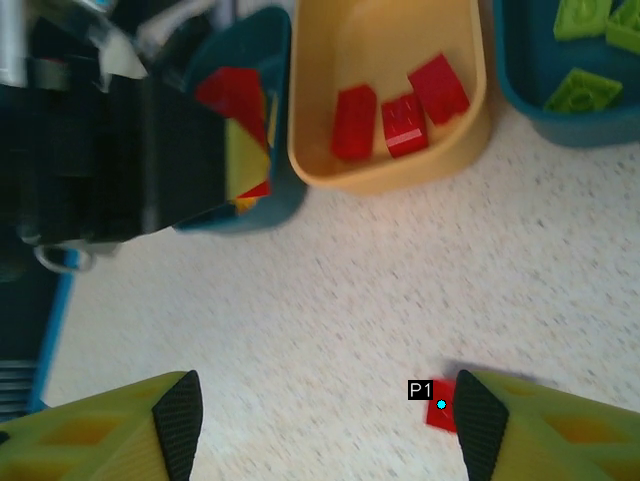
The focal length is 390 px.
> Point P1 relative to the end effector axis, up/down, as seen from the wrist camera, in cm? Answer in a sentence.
In the tool frame, the up-or-down offset from the tool line to point P1 is 13.8 centimeters down.
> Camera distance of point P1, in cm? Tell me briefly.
Point P1 appears at a camera distance of 26.0 centimeters.
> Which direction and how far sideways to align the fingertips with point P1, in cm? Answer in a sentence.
Measured left/right from the fingertips, point P1 sits 7.8 centimeters right.
